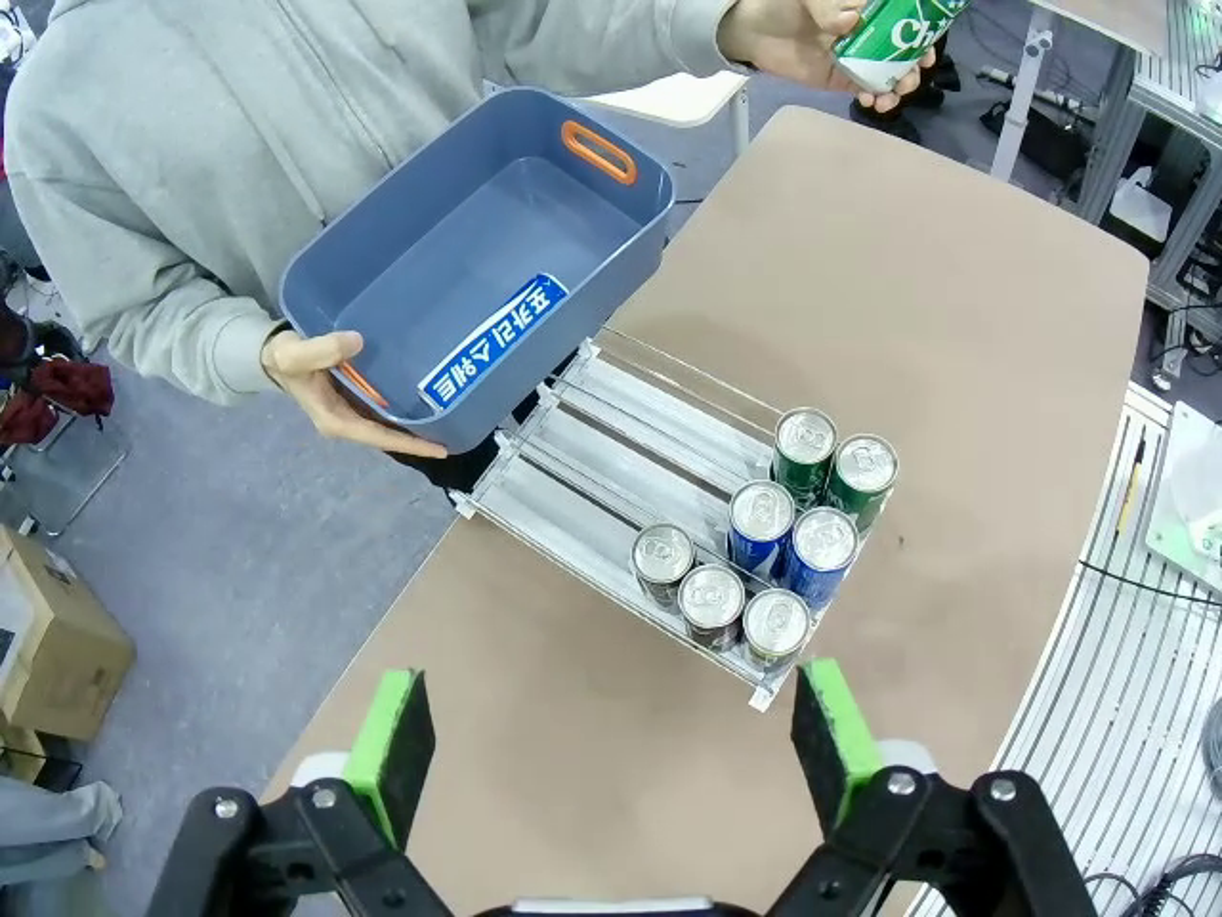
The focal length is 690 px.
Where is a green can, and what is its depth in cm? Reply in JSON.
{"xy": [867, 463], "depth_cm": 53.1}
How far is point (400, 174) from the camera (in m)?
0.539
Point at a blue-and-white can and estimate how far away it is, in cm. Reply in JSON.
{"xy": [760, 507], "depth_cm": 53.0}
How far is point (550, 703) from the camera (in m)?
0.628
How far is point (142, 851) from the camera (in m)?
1.409
